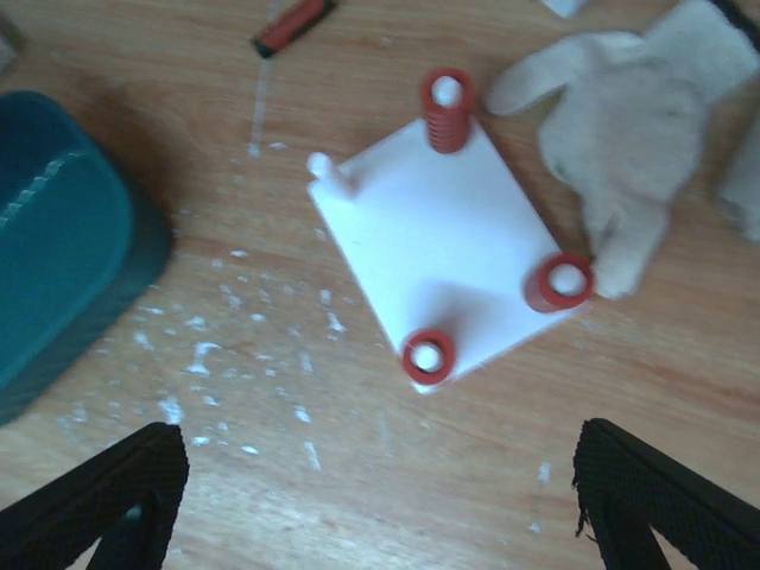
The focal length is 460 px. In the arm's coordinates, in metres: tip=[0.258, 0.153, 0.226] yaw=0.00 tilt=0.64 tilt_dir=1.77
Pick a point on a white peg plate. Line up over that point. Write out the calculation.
White peg plate: at (439, 238)
Where the gripper would land: (425, 389)
Gap right in the picture ≈ 0.008 m
Gap up in the picture ≈ 0.092 m
Picture right, in the arm's axes = (cos(yaw), sin(yaw)) = (cos(0.00), sin(0.00)) = (1.000, 0.000)
Picture up, in the arm's axes = (-sin(yaw), cos(yaw)) = (0.000, 1.000)
Move = gap right · picture right + gap up · picture up = 0.008 · (1.000, 0.000) + 0.092 · (0.000, 1.000) = (0.008, 0.092) m
Goal = tip + move = (0.258, 0.153) + (0.008, 0.092) = (0.266, 0.245) m
Distance to move = √(0.008² + 0.092²) = 0.092 m
Lined up already (within 0.02 m)? 0.092 ≥ 0.02, so no
